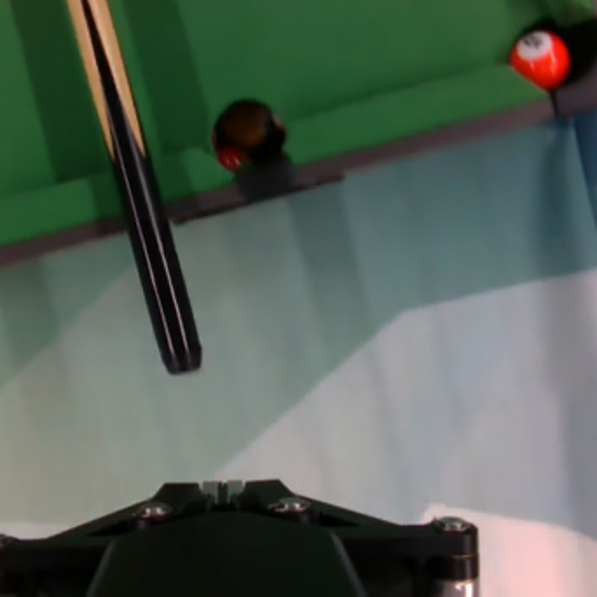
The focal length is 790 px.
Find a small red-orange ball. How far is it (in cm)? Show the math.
Position in the image: (540, 53)
Opposite edges: (521, 37), (564, 80)
Apparent size = sqrt((564 - 521)**2 + (80 - 37)**2) = 61 px
Actual size ~ 2.8 cm
Depth = focal length * actual size / apparent size = 790 * 2.8 / 61 = 36.3 cm
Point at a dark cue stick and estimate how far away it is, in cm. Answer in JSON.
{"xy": [144, 196], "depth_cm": 33.9}
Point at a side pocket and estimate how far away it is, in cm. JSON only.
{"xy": [248, 137], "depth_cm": 40.2}
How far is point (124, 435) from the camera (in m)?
0.437
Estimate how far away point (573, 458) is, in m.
0.446
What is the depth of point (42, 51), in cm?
36.6
